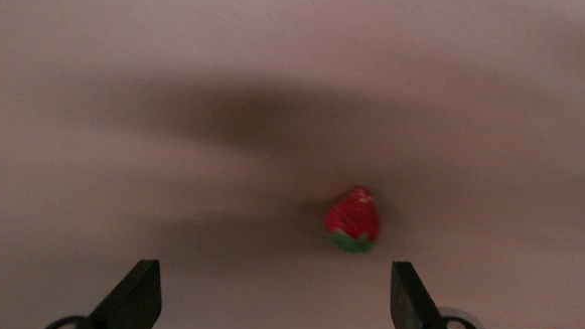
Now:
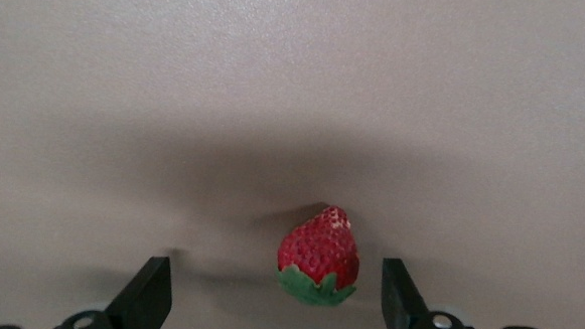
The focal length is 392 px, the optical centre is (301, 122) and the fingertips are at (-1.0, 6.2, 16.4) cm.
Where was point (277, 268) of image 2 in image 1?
[325, 228]
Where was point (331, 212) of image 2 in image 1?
[357, 190]
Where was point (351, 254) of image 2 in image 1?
[375, 218]
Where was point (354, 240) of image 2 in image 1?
[378, 207]
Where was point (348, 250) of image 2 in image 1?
[373, 215]
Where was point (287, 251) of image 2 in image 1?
[332, 219]
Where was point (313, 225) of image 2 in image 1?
[347, 201]
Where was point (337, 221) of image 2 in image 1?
[363, 197]
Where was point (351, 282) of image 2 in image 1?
[377, 236]
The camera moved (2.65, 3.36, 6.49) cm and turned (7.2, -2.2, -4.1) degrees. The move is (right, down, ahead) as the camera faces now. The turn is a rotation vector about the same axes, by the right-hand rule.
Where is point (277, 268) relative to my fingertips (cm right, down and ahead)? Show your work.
In image 1: (325, 228)
Lens distortion: small
Without the rotation = (325, 228) rotated by (-7.2, 2.2, 4.1) degrees = (332, 285)
Parallax in x = 332 - 277 = 55 px
Pixels from centre = 332 - 301 = 31 px
Depth = (focal length * move right - pixels from centre * move ahead) / parallax = (392 * 2.65 - 31 * 6.49) / 55 = (1038.8 - 201.19) / 55 = 837.61 / 55 = 15.2 cm
Right of the camera = (x - centre x) * depth / focal length = (277 - 301) * 15.2 / 392 = -0.9 cm
Down from the camera = (y - centre y) * depth / focal length = (268 - 122) * 15.2 / 392 = 5.7 cm
From the fingertips = (right, down, depth) - fingertips = (-0.9, 5.7, 15.2) - (-1.0, 6.2, 16.4) = (0.1, -0.5, -1.2) cm
If I closed now, would that point be between the fingertips? yes
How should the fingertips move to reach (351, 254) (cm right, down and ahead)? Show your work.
In image 1: (375, 218)
Lens distortion: small
Without the rotation = (375, 218) rotated by (-7.2, 2.2, 4.1) degrees = (385, 279)
Parallax in x = 385 - 351 = 34 px
Pixels from centre = 385 - 301 = 84 px
Depth = (focal length * move right - pixels from centre * move ahead) / parallax = (392 * 2.65 - 84 * 6.49) / 34 = (1038.8 - 545.16) / 34 = 493.64 / 34 = 14.5 cm
Right of the camera = (x - centre x) * depth / focal length = (351 - 301) * 14.5 / 392 = 1.8 cm
Down from the camera = (y - centre y) * depth / focal length = (254 - 122) * 14.5 / 392 = 4.9 cm
From the fingertips = (right, down, depth) - fingertips = (1.8, 4.9, 14.5) - (-1.0, 6.2, 16.4) = (2.8, -1.3, -1.9) cm
If I closed now, would that point be between the fingertips? maybe
